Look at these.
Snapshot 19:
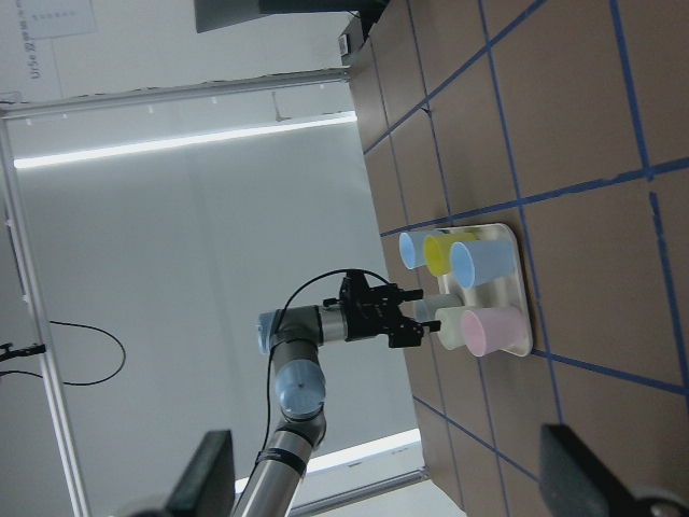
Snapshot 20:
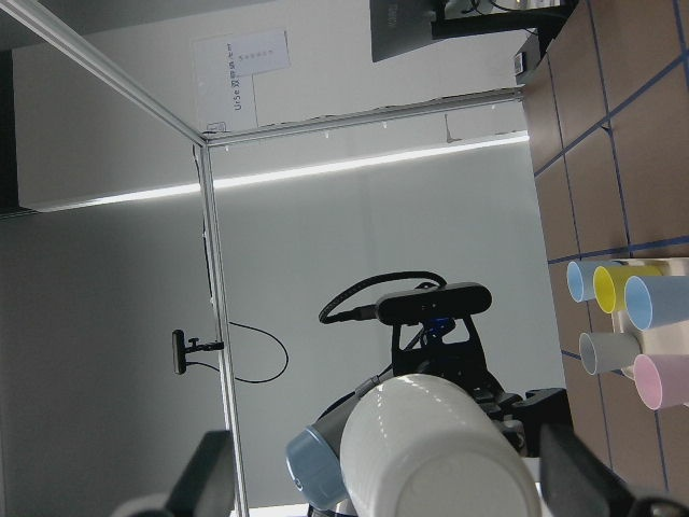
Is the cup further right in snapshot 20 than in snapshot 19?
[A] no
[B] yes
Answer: B
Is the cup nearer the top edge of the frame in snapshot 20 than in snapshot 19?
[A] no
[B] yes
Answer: A
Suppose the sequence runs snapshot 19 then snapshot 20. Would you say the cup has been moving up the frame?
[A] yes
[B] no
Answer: B
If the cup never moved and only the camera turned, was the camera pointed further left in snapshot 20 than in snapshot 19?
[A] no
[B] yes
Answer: B
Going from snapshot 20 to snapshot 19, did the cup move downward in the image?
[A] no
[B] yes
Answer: A
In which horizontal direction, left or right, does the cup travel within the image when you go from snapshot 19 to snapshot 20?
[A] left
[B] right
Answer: B
